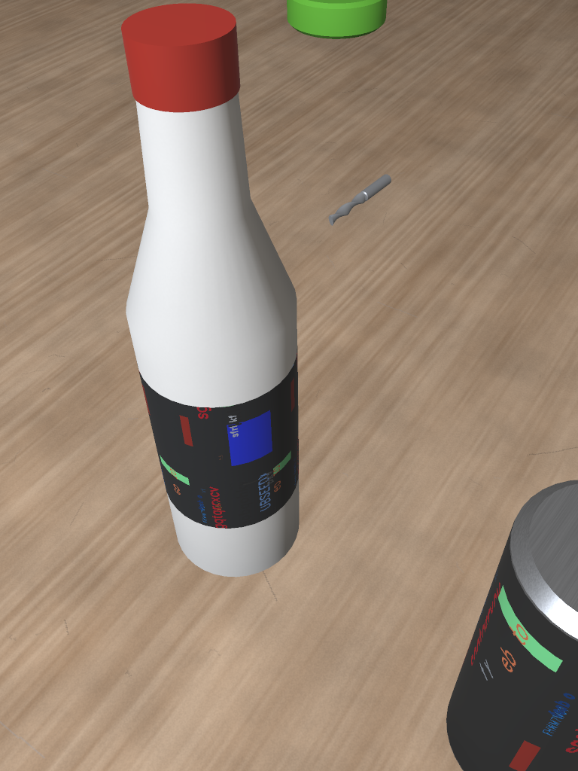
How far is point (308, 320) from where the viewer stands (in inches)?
18.16

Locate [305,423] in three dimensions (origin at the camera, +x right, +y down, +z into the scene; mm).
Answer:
(9, 21, 401)

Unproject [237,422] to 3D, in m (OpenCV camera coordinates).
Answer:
(-0.018, 0.013, 0.262)

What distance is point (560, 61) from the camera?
2.385ft

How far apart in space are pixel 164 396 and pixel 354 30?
643 millimetres

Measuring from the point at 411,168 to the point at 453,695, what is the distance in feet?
1.40

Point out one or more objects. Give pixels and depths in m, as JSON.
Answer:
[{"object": "bottle", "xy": [211, 301], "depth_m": 0.230}]

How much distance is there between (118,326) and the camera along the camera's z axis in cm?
46.0

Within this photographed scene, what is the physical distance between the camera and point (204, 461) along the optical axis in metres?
0.28

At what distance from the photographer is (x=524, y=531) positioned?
197mm

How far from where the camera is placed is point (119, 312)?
46.9cm

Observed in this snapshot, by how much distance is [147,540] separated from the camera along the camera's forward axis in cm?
35.1

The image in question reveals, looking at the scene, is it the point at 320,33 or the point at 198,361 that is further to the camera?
the point at 320,33

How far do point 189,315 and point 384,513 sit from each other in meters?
0.17

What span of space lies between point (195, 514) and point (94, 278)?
0.24 m

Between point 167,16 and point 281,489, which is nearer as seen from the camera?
point 167,16

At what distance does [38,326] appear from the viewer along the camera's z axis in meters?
0.46

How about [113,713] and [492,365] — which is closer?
[113,713]
